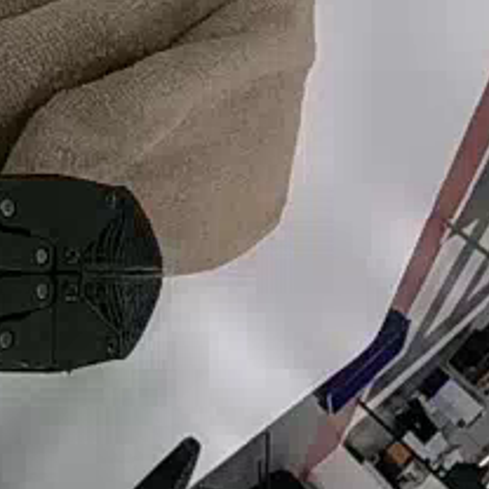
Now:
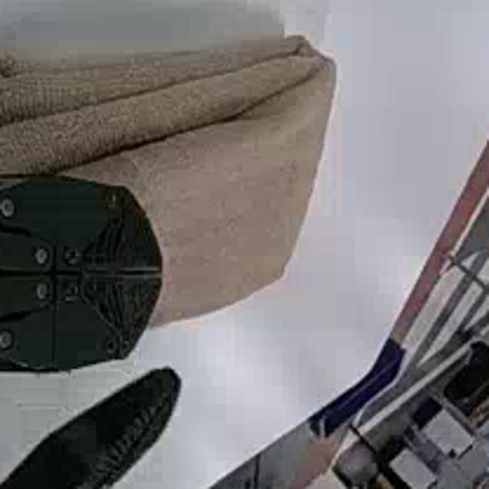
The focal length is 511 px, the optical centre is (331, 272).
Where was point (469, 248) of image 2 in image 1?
[469, 214]
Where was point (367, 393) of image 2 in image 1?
[374, 366]
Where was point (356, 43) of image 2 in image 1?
out of view
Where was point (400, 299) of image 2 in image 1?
[403, 261]
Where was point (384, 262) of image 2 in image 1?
[383, 219]
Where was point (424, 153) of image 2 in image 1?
[421, 91]
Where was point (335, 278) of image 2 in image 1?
[330, 237]
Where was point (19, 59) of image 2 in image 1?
out of view
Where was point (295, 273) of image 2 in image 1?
[285, 231]
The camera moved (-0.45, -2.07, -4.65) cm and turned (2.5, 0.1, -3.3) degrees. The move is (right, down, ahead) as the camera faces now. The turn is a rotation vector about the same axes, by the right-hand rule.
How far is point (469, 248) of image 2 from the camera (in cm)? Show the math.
In image 1: (469, 214)
Lens distortion: small
Without the rotation = (469, 214) rotated by (-2.5, -0.1, 3.3) degrees = (470, 244)
Parallax in y = 244 − 248 = -4 px, too small to triangulate
Depth ≈ 412.3 cm
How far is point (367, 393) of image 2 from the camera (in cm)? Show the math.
In image 1: (374, 366)
Lens distortion: small
Without the rotation = (374, 366) rotated by (-2.5, -0.1, 3.3) degrees = (367, 392)
Parallax in y = 392 − 393 = -1 px, too small to triangulate
Depth ≈ 250.1 cm
